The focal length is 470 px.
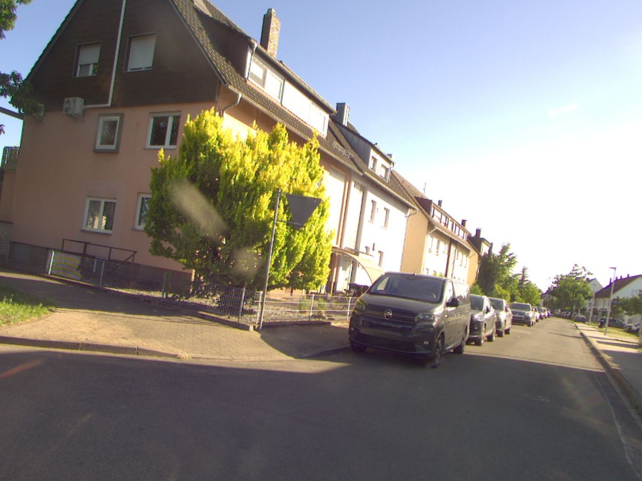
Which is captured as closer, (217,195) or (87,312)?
(87,312)

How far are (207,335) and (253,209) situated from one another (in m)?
3.07

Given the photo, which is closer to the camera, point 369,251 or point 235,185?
point 235,185

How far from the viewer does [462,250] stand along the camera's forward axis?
178 ft

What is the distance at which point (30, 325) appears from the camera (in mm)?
7434

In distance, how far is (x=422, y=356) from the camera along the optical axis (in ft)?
30.0

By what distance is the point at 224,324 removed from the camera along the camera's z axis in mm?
10233

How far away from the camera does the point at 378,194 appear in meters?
29.1

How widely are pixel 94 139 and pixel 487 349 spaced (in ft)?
53.0

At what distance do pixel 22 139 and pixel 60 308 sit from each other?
15.0 meters

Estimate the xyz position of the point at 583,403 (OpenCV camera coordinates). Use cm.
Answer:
(467, 281, 849)

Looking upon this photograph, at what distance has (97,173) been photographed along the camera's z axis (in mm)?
18083

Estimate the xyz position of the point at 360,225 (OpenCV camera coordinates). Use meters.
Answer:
(2.24, -0.82, 27.43)

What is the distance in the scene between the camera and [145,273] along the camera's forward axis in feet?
53.5

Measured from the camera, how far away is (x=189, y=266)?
1283cm

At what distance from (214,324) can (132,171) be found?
9.50 meters

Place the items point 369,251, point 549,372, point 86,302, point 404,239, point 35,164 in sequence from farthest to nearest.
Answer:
1. point 404,239
2. point 369,251
3. point 35,164
4. point 549,372
5. point 86,302

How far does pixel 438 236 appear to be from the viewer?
144 ft

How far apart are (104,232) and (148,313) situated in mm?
8847

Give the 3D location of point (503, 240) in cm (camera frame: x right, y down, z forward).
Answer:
(2558, 14, 6742)

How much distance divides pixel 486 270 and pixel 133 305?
39955mm

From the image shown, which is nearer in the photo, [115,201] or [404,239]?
[115,201]

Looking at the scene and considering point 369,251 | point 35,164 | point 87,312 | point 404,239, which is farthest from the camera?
point 404,239
